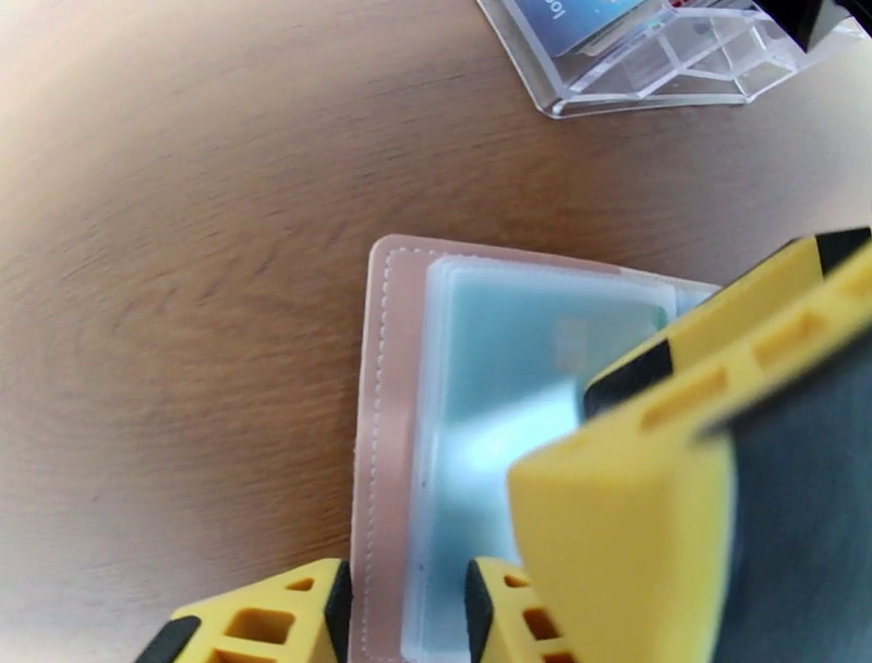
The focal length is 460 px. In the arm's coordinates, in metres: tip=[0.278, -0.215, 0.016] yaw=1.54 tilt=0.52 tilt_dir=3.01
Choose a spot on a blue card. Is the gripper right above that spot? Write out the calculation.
Blue card: at (561, 24)
Spot straight below the gripper: (427, 563)
Offset right in the image ≈ 0.036 m
Offset up in the image ≈ 0.134 m
Image right, in the arm's axes = (cos(yaw), sin(yaw)) = (cos(1.54), sin(1.54)) = (0.031, 1.000)
Image up, in the arm's axes = (-sin(yaw), cos(yaw)) = (-1.000, 0.031)
Move = offset right · image right + offset up · image up = 0.036 · (0.031, 1.000) + 0.134 · (-1.000, 0.031) = (-0.133, 0.040) m
Goal = tip + move = (0.278, -0.215) + (-0.133, 0.040) = (0.145, -0.175) m
Length of the move = √((-0.133)² + 0.040²) = 0.139 m
Lined up (within 0.02 m)? 0.139 ≥ 0.02, so no
